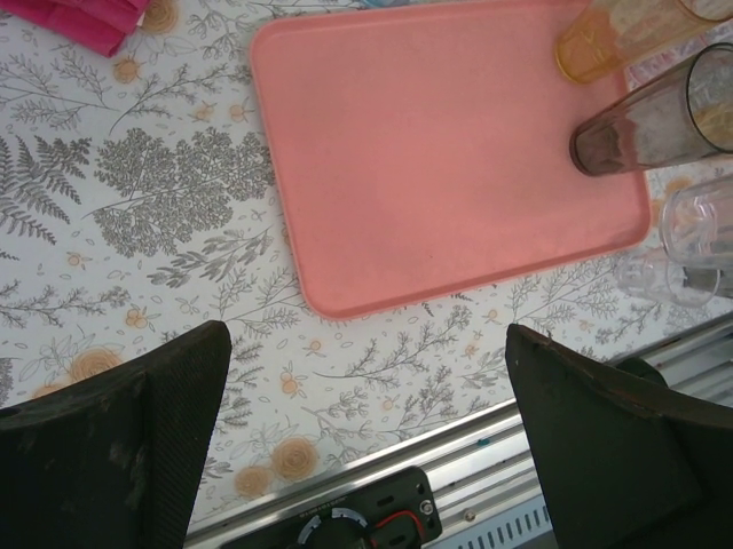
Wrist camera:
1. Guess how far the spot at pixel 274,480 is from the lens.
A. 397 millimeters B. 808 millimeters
A. 397 millimeters
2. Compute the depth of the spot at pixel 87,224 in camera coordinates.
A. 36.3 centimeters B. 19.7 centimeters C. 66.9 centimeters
A. 36.3 centimeters
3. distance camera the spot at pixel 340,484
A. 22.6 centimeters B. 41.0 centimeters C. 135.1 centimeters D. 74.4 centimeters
B. 41.0 centimeters
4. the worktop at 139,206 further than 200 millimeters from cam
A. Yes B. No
A. Yes
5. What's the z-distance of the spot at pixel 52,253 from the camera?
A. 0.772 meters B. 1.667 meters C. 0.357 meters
C. 0.357 meters
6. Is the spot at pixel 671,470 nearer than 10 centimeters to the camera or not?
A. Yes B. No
A. Yes
